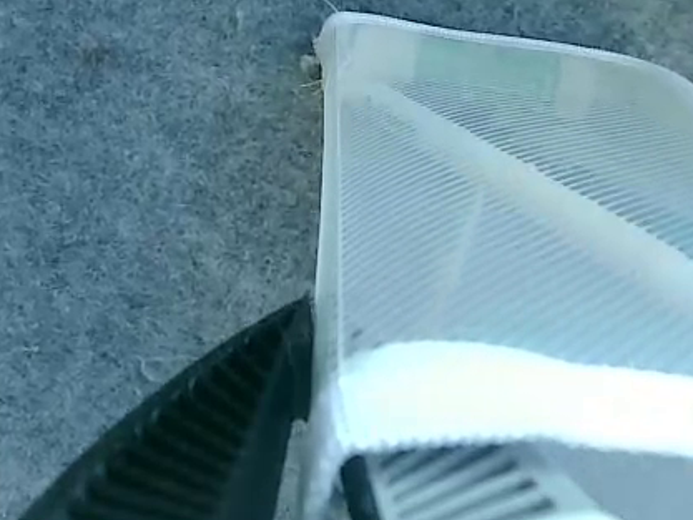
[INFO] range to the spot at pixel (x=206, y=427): 103 mm
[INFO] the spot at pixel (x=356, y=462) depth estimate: 96 mm
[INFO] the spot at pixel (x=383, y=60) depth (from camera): 255 mm
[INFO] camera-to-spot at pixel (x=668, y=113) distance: 254 mm
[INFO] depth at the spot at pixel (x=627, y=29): 270 mm
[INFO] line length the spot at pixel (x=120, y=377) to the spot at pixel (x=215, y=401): 173 mm
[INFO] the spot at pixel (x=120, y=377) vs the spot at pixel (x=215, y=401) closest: The spot at pixel (x=215, y=401)
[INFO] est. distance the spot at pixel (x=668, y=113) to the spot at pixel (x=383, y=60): 99 mm
